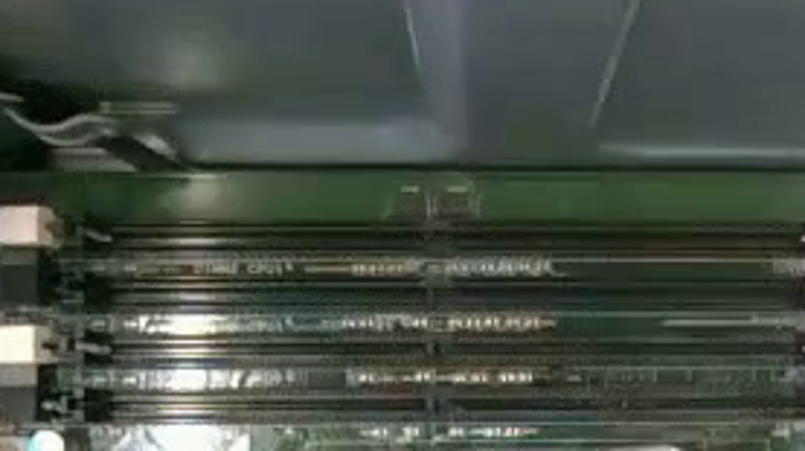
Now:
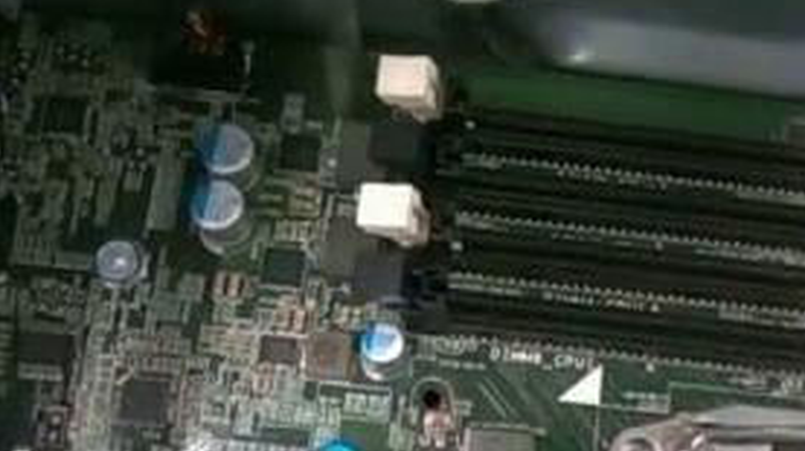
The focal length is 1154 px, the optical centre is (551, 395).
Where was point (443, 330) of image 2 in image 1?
[108, 419]
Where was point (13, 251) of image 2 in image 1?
out of view
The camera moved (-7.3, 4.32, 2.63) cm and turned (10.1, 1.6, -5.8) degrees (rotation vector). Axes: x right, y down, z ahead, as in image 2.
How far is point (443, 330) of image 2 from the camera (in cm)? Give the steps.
Match in image 1: (108, 419)
Lens distortion: small
Without the rotation = (108, 419) rotated by (-10.1, -1.6, 5.8) degrees = (52, 578)
Shift in x = 52 − 443 = -391 px
Pixels from centre = 52 − 551 = -499 px
Depth = (focal length × move right − pixels from centre × move ahead) / shift = (1154 × (-7.3) − (-499) × 2.63) / (-391) = (-8424.2 − (-1312.37)) / (-391) = -7111.83 / (-391) = 18.2 cm
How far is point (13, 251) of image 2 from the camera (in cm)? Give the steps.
Match in image 1: out of view, so can't triangulate
Depth by eye ≈ 17.8 cm
